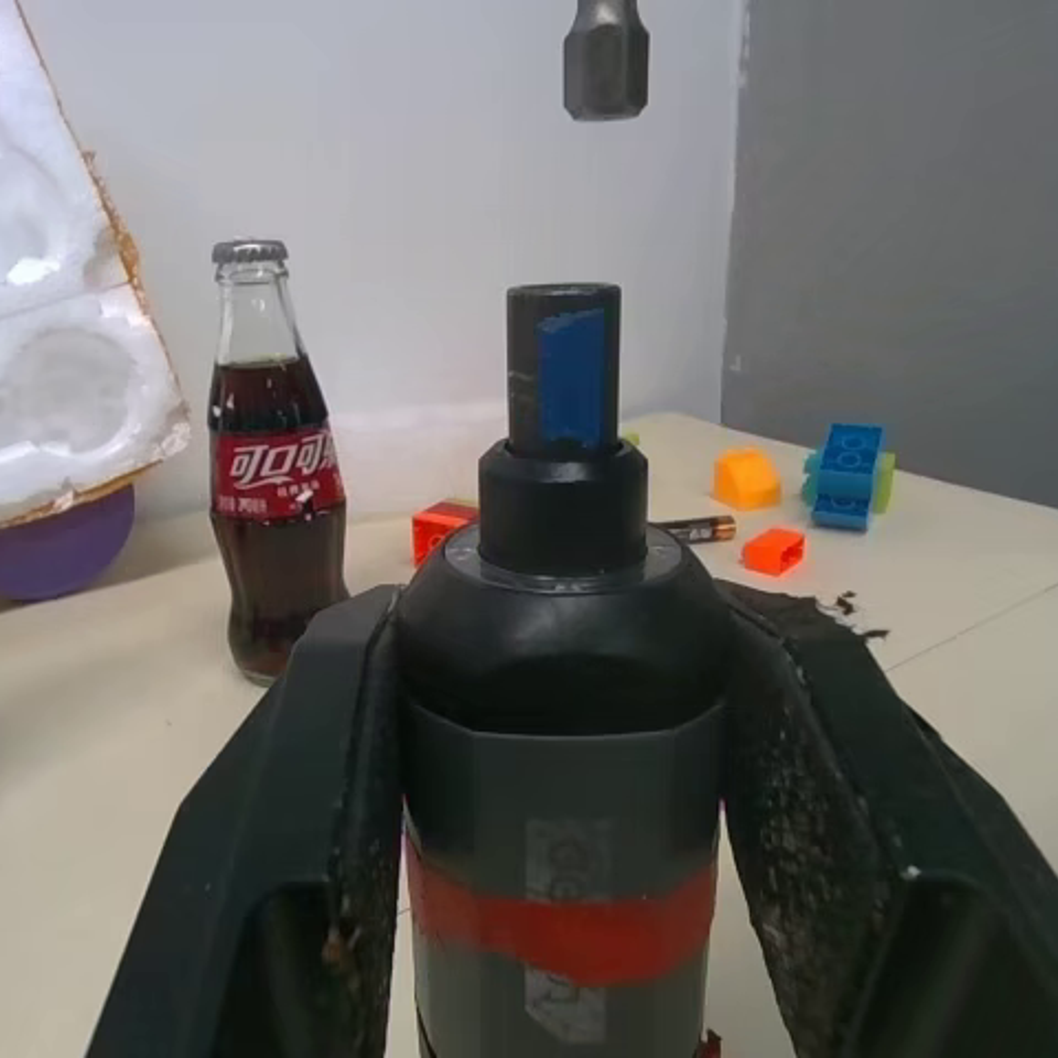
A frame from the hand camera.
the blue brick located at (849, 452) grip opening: 3.1 cm
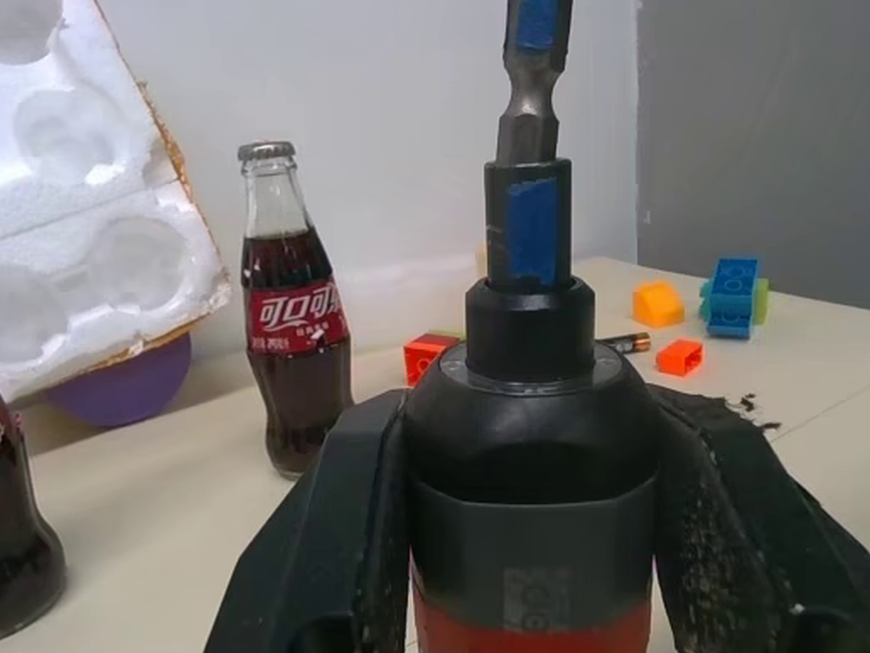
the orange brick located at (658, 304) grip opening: 4.0 cm
